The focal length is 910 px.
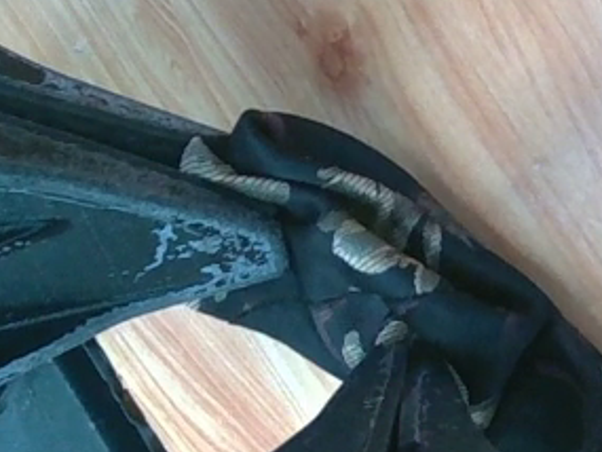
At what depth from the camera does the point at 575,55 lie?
12.9 centimetres

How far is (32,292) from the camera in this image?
5.83 inches

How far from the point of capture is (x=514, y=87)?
13.7 cm

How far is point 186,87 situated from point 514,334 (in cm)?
9.1

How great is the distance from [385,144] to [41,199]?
0.06m

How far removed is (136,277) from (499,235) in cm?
5.9

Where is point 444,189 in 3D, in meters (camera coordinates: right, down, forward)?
(0.024, -0.006, 0.152)

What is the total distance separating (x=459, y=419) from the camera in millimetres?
109

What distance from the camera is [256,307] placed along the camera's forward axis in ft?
0.53

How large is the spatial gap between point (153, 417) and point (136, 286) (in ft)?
0.30

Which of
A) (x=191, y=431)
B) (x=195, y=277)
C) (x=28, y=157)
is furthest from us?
(x=191, y=431)

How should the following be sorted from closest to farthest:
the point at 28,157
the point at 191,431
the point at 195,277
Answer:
the point at 28,157
the point at 195,277
the point at 191,431

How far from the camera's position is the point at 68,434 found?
265 millimetres

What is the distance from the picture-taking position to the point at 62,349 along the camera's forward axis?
0.507ft

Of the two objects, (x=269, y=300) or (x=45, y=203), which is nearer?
(x=45, y=203)

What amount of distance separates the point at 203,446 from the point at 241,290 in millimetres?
78

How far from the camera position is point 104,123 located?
14.0 centimetres

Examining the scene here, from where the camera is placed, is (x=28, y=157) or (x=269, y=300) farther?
(x=269, y=300)

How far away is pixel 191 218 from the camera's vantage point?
141 mm

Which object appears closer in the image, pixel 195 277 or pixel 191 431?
pixel 195 277

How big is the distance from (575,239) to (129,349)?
0.13 meters

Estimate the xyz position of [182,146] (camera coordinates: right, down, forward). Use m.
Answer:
(-0.018, -0.012, 0.147)

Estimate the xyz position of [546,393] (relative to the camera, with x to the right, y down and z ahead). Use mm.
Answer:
(37, 26, 133)
